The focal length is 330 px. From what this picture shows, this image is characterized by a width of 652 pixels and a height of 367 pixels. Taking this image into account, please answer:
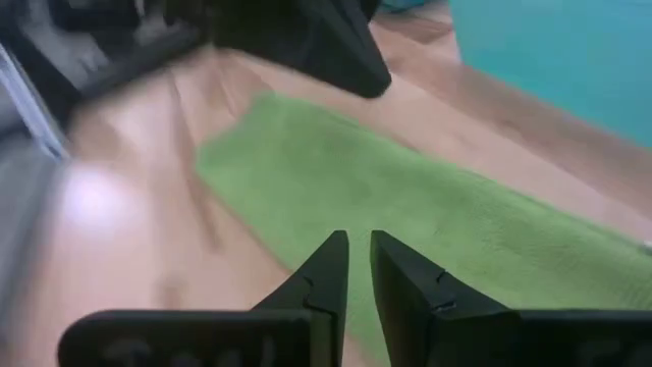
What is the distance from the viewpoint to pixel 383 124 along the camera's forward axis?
0.24 metres

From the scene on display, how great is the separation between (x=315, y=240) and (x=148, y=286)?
0.11 metres

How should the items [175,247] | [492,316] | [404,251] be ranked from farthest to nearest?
[175,247], [404,251], [492,316]

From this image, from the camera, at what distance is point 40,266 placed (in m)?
0.26

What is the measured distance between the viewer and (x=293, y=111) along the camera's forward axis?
29.1cm

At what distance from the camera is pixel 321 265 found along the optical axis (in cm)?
7.8

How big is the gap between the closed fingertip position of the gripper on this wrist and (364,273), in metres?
0.06

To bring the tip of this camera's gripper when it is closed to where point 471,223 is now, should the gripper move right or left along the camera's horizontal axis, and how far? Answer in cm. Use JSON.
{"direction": "right", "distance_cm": 6.2}

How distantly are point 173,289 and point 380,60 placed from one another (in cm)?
17.3

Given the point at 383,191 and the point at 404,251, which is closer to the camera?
the point at 404,251

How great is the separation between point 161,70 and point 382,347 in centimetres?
49.6

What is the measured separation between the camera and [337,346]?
0.219 ft

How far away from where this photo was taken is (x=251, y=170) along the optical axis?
253 mm

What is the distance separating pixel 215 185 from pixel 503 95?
0.22m

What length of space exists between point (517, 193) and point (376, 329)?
0.327ft

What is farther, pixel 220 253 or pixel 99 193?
pixel 99 193

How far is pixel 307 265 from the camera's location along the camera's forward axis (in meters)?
0.08

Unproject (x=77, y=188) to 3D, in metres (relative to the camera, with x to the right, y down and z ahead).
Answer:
(-0.247, 0.003, 0.325)

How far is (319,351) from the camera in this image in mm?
40

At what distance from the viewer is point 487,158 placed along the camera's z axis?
19.1 cm

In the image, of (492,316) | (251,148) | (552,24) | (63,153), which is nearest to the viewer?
(492,316)

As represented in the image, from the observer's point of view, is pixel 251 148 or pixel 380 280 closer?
pixel 380 280

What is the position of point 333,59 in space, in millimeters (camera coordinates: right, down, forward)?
(3, -54, 143)

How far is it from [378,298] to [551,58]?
0.611 feet

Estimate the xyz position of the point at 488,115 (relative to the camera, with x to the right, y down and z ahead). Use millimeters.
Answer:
(104, -45, 214)

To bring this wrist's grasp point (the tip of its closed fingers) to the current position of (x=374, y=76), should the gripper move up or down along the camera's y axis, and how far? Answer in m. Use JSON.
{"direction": "up", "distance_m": 0.065}

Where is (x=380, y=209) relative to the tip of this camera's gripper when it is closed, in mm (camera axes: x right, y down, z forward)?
(20, -5, 81)
